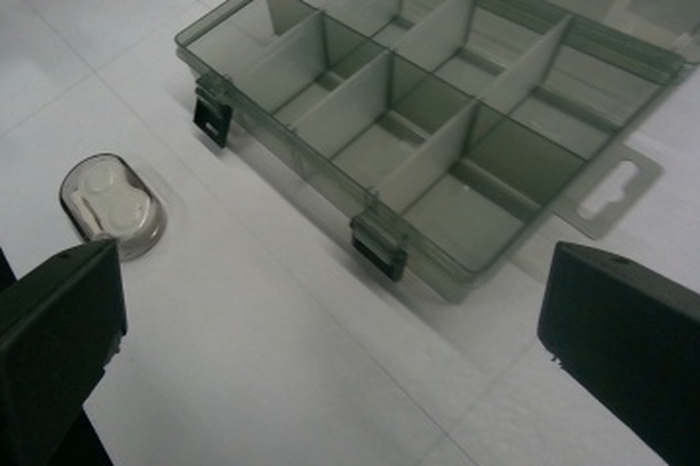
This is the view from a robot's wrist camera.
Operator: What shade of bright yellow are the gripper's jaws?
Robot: The gripper's jaws are black, not yellow.
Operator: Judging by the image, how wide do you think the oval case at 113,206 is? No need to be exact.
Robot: 4 centimetres.
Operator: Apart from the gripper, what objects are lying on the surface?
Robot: A divided plastic box and a small oval case
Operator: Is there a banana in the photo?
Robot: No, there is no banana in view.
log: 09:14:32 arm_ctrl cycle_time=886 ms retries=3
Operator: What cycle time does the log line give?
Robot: 886 ms
